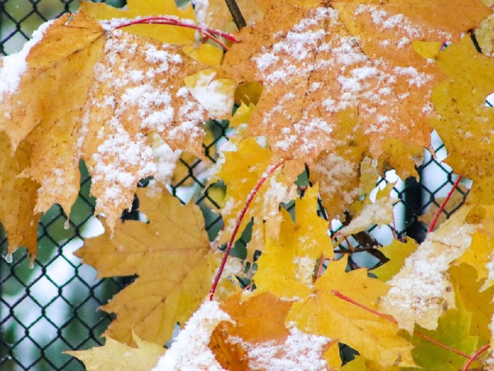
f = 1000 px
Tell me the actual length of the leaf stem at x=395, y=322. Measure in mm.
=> close to 80 millimeters
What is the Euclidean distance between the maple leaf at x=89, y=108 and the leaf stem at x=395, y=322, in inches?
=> Around 7.3 inches, point to point.
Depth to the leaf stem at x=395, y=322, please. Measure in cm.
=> 49.3 centimeters or so.
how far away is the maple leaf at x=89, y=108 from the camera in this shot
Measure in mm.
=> The depth is 499 millimeters.
